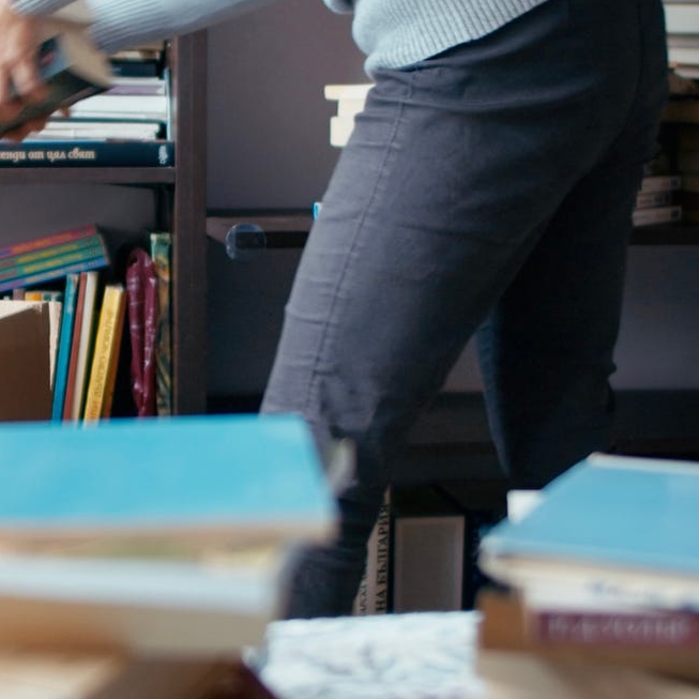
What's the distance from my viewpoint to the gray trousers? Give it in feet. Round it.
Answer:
5 feet.
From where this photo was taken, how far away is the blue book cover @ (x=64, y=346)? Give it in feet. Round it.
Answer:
8 feet.
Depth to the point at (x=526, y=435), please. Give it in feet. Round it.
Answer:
6 feet.
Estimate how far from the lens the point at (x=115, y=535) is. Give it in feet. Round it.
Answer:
3 feet.
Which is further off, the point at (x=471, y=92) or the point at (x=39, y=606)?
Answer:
The point at (x=471, y=92).
